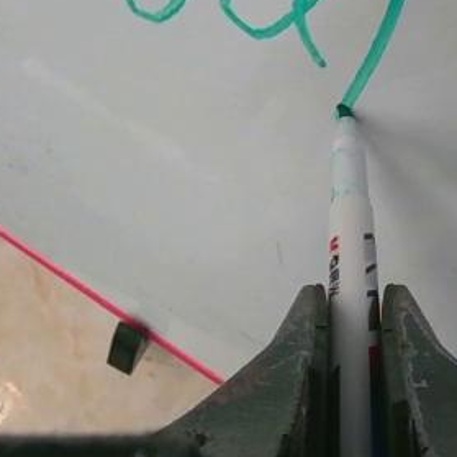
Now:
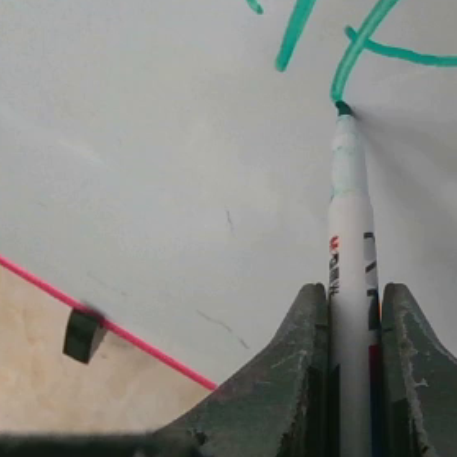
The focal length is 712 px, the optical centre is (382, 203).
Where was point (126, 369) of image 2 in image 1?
[174, 387]
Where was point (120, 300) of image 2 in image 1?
[166, 314]
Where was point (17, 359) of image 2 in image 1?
[64, 375]
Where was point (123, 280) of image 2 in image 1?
[174, 305]
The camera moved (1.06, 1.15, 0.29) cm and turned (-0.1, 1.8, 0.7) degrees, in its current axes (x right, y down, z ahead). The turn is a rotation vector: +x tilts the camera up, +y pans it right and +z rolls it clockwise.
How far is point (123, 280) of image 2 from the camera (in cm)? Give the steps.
In image 1: (174, 305)
Lens distortion: small
Corrected for the turn = (174, 305) rotated by (0.1, -1.8, -0.7) degrees = (151, 307)
Shift in x = 151 - 123 = 28 px
Pixels from centre = 151 - 382 = -231 px
Depth = (focal length * move right - pixels from centre * move ahead) / shift = (712 * 1.06 - (-231) * 0.29) / 28 = (754.72 - (-66.99)) / 28 = 821.71 / 28 = 29.3 cm
